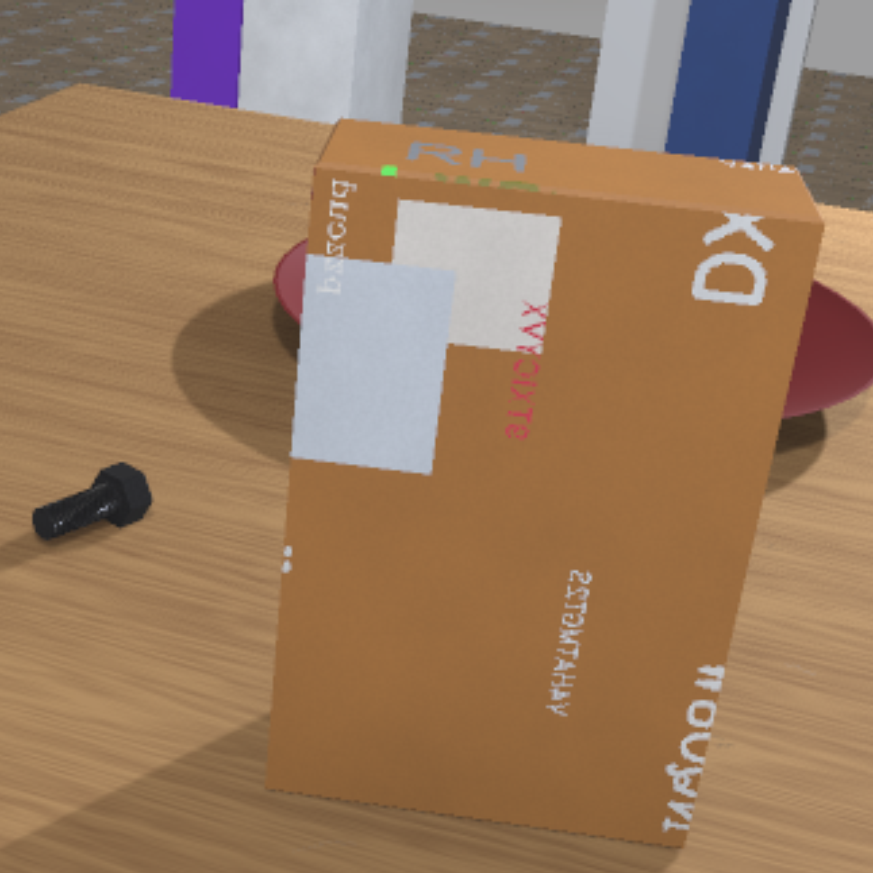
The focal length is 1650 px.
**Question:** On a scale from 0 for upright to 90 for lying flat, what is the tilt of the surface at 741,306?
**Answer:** about 0 degrees

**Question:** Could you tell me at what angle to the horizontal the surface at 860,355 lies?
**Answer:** about 29 degrees

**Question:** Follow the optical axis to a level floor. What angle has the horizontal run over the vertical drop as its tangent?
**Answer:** about 66 degrees

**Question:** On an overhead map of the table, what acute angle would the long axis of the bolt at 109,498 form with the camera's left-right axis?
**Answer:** about 51 degrees

